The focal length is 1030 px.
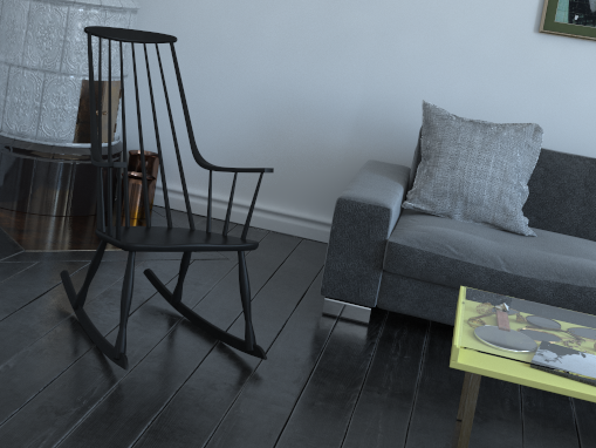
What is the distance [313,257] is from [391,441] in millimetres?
1884

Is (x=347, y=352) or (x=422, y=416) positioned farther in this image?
(x=347, y=352)

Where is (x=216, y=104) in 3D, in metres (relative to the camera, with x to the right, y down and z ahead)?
(-0.42, -0.61, 5.28)

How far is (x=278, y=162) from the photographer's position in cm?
529

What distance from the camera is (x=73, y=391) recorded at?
3.10 m

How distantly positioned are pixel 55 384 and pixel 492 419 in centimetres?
140

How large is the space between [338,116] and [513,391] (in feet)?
6.12

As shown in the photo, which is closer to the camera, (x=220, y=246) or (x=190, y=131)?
(x=220, y=246)

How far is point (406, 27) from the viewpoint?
198 inches

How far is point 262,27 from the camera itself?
5.16 m

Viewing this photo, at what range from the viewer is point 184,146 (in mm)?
5358

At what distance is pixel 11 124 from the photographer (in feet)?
15.7

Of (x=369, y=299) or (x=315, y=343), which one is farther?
(x=369, y=299)

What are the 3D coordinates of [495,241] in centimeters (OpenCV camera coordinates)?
(79, 6, 427)

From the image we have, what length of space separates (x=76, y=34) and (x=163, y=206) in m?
1.13

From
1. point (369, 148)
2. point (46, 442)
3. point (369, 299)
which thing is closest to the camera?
point (46, 442)

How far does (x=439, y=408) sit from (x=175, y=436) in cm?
97

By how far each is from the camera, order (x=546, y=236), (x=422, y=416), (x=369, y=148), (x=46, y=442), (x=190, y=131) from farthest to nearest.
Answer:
(x=369, y=148) → (x=546, y=236) → (x=190, y=131) → (x=422, y=416) → (x=46, y=442)

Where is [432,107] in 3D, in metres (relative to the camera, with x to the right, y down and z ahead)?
(0.60, -0.52, 4.60)

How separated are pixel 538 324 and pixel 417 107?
7.27m

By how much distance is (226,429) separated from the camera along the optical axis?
10.0 feet

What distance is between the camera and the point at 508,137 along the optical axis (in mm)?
4516

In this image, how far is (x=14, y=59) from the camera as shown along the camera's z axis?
186 inches
